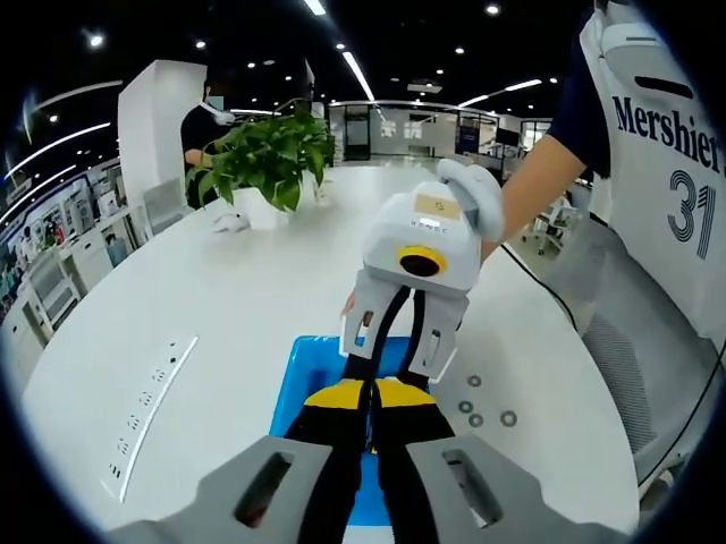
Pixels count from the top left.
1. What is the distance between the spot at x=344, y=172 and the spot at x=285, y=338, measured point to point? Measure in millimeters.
1361
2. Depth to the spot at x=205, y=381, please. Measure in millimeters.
217
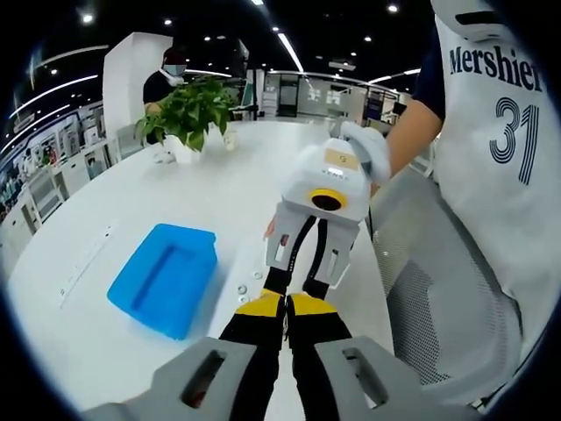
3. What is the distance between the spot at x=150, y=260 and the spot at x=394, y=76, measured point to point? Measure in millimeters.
6845
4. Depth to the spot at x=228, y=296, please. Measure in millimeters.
237
